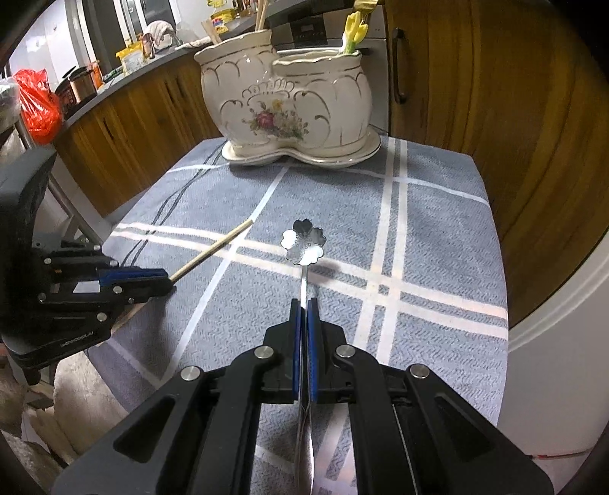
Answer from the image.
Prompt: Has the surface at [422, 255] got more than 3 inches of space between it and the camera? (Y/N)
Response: Y

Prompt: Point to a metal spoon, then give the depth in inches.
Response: [304, 242], 6 inches

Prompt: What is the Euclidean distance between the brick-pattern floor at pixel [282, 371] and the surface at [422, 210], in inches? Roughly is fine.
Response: I'd need a view that shows the brick-pattern floor, and this one doesn't.

